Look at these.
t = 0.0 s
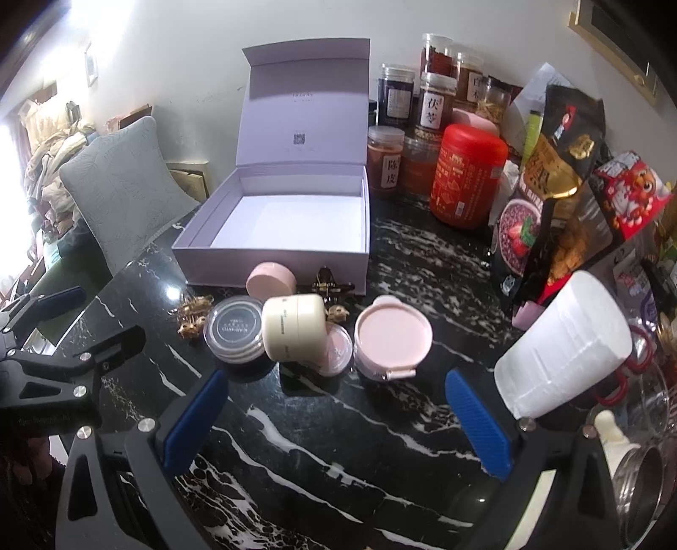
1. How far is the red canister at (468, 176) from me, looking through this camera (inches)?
The camera is 11.8 inches from the red canister at (468, 176).
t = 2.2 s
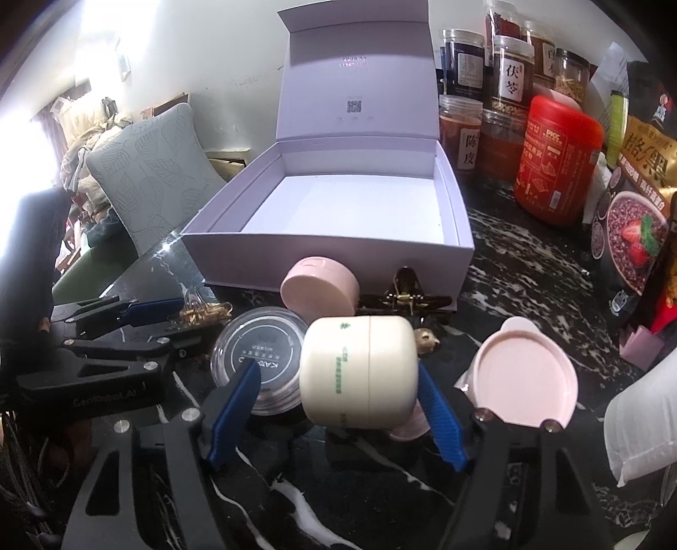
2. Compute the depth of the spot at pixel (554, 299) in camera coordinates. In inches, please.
Depth: 6.8 inches.
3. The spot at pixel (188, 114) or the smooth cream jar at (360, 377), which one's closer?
The smooth cream jar at (360, 377) is nearer.
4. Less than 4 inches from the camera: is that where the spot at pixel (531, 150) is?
No.
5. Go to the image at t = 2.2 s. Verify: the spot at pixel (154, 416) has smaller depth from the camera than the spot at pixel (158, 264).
Yes.
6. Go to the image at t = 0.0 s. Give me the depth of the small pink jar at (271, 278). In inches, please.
Estimated at 9.3 inches.
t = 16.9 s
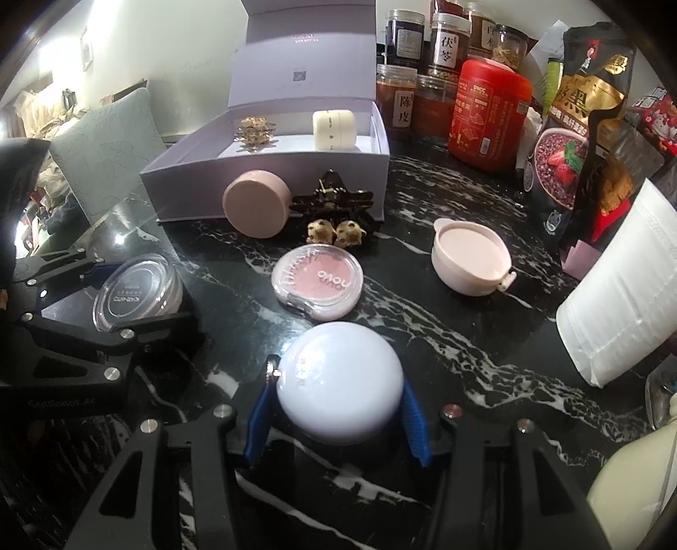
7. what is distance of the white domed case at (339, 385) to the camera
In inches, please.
3.4 inches from the camera.
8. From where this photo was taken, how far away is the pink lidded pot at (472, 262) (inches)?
The depth is 6.0 inches.
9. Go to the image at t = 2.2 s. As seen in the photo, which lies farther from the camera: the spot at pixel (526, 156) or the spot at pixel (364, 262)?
The farther one is the spot at pixel (526, 156).
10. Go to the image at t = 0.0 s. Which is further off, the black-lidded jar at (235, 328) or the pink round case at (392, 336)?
The black-lidded jar lies farther out.
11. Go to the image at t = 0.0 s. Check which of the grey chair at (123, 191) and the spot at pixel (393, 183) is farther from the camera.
The grey chair at (123, 191) is deeper.
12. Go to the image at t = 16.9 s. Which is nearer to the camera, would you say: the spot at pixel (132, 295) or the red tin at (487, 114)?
Looks like the spot at pixel (132, 295).
